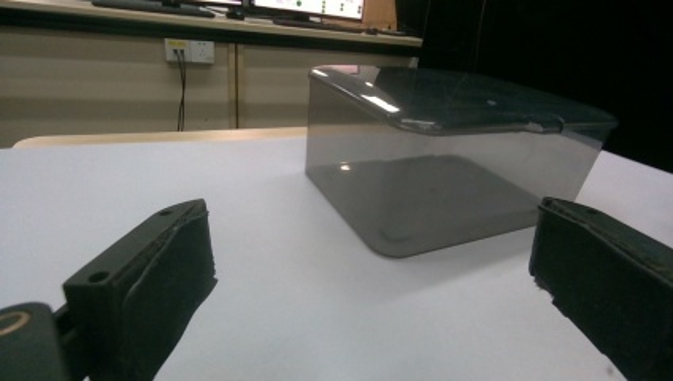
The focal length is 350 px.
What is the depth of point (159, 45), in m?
1.24
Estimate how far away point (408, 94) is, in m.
0.26
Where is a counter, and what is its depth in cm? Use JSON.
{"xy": [159, 183], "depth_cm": 30.6}
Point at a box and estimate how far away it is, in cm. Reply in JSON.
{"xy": [443, 159], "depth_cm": 21.8}
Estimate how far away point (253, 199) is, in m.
0.30
